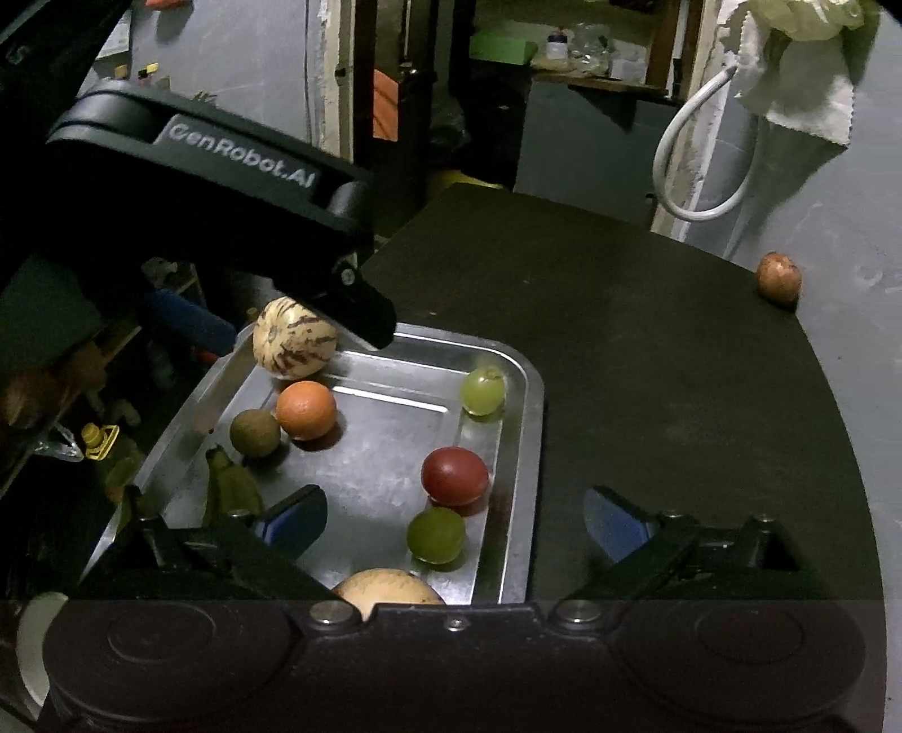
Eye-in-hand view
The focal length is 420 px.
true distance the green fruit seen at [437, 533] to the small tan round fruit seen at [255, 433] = 10.7 centimetres
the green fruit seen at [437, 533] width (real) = 2.6 centimetres
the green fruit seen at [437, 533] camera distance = 17.5 centimetres
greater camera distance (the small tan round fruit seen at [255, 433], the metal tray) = The metal tray
